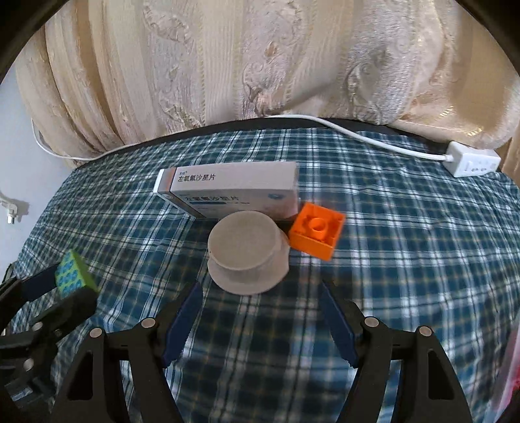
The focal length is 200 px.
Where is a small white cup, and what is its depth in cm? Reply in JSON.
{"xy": [248, 257], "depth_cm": 12.7}
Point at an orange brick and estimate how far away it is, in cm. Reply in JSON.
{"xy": [317, 234], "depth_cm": 13.1}
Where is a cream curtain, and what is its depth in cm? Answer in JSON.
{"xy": [260, 65], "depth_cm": 22.2}
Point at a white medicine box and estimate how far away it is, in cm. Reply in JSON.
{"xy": [234, 188], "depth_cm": 11.6}
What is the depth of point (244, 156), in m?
0.24
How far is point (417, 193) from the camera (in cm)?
16.7
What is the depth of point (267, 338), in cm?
11.2
